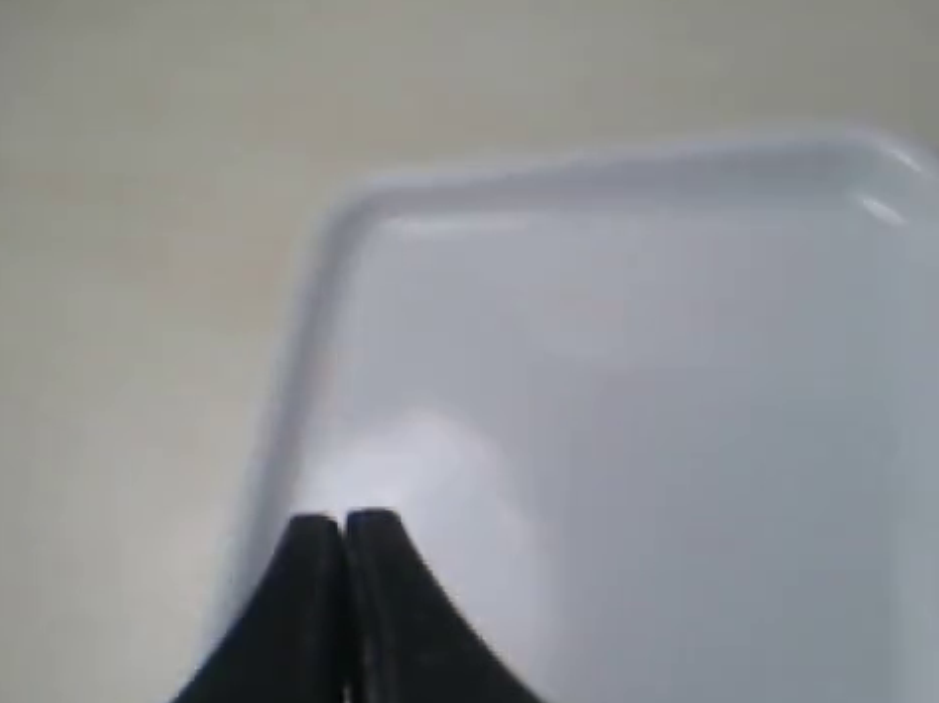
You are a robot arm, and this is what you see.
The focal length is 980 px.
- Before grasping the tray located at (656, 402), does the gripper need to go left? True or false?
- False.
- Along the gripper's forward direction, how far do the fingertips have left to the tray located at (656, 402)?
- Around 14.0 cm.
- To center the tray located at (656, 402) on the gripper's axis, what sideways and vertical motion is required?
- 8.7 cm right; 4.0 cm down.
